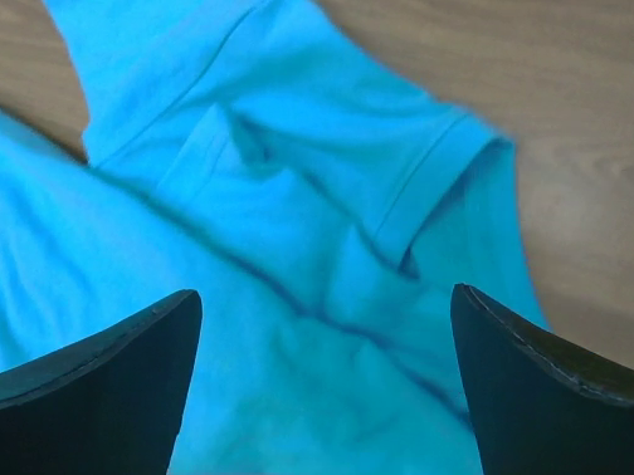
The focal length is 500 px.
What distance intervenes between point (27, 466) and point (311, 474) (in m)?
0.19

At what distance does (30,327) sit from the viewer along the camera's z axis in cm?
28.6

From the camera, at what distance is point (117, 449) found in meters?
0.10

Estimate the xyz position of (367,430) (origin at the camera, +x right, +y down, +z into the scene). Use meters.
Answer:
(0.024, 0.090, 0.230)

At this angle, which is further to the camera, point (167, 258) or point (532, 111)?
point (167, 258)

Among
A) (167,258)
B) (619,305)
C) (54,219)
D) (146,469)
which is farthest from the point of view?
(54,219)

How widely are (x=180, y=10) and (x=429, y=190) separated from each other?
0.15 m

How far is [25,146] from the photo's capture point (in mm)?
279

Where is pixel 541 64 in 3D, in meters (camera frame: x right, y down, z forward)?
(0.098, -0.075, 0.210)

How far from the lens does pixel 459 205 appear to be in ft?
0.73

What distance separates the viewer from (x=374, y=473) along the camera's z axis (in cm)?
23.1

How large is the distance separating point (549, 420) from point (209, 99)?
20.6 cm

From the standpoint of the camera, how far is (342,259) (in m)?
0.23

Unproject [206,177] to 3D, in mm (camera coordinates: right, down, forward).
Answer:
(-52, -29, 241)

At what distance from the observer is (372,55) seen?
0.23 m

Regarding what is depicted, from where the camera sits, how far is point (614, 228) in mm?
205

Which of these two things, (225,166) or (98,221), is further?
(98,221)

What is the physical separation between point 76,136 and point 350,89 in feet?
0.55

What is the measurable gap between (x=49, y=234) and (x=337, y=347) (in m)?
0.17

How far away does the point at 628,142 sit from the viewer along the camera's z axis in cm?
20.1

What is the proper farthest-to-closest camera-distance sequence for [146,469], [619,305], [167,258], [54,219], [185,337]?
[54,219], [167,258], [619,305], [185,337], [146,469]

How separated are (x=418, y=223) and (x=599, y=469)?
0.17 m

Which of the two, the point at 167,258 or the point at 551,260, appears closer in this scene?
the point at 551,260
